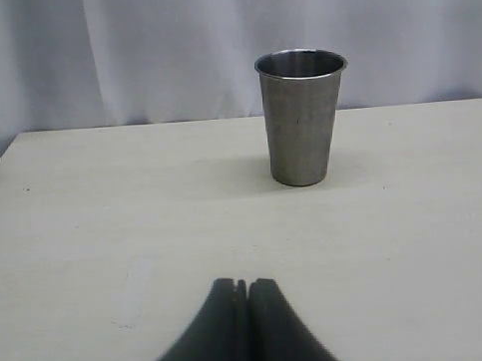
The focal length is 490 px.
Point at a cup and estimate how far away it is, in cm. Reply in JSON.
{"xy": [299, 80], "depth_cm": 44.3}
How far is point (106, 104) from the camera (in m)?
0.649
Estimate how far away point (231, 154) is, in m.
0.586
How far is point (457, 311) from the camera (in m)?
0.356
